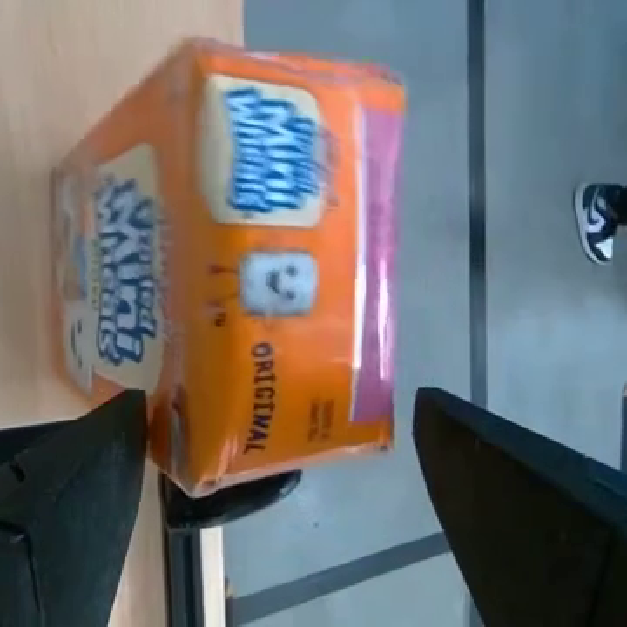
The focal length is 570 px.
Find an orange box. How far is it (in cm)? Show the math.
Location: (225, 232)
Edge pixels: (215, 489), (231, 47)
Apparent size = √((231 − 215)² + (489 − 47)²) = 442 px
True size ≈ 6.9 cm
Depth = focal length × true size / apparent size = 570 × 6.9 / 442 = 8.9 cm
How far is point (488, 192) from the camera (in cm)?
172.9
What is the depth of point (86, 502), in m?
0.075
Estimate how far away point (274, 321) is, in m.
0.089
